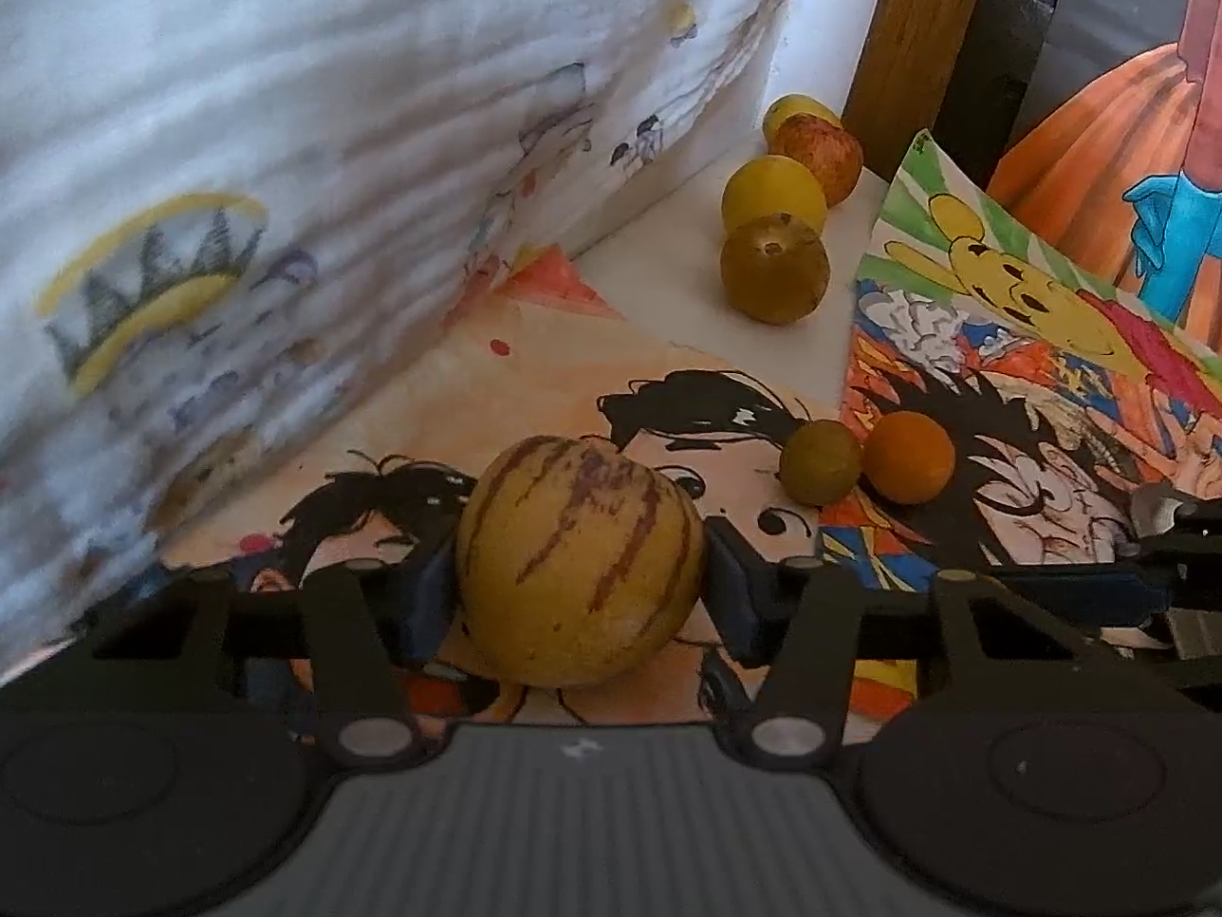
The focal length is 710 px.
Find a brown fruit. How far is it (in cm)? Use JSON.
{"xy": [578, 549], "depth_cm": 11.5}
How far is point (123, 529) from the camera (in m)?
0.09
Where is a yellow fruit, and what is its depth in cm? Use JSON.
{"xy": [768, 184], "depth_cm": 32.9}
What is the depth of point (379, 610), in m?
0.10
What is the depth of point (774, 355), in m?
0.28
